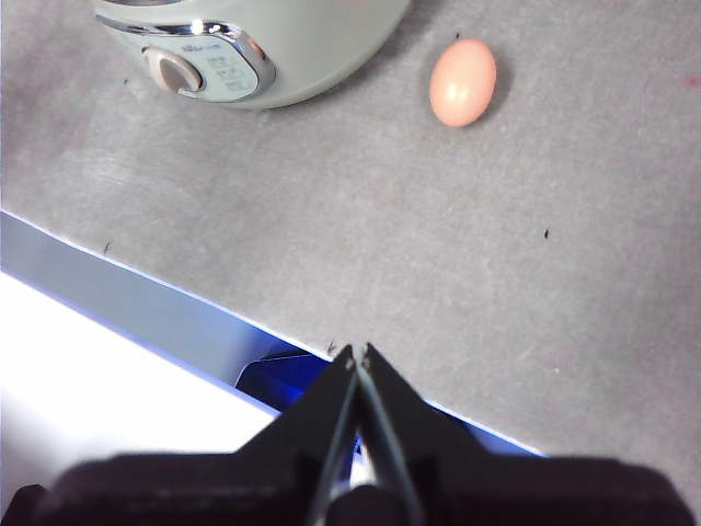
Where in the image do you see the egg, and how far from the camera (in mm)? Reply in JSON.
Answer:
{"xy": [462, 82], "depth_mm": 321}

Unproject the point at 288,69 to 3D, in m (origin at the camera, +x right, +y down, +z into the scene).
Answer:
(-0.047, -0.128, 0.331)

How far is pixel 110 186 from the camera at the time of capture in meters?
0.433

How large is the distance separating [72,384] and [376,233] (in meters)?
0.270

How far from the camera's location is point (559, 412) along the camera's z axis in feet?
0.972

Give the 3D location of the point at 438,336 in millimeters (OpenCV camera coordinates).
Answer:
(52, 50, 326)

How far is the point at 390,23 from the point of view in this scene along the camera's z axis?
1.144 ft

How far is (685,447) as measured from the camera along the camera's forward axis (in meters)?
0.275

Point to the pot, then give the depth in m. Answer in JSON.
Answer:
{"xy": [264, 49], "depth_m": 0.311}

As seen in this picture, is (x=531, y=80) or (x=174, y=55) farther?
(x=531, y=80)

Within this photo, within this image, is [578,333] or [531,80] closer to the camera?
[578,333]

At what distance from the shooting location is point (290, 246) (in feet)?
1.221

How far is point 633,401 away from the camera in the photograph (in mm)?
286

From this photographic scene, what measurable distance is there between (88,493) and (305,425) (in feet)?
0.132

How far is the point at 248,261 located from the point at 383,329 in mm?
120

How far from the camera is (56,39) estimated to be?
19.56 inches

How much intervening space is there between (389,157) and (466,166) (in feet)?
0.186

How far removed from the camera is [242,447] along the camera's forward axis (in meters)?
0.079

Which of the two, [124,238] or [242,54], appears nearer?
[242,54]
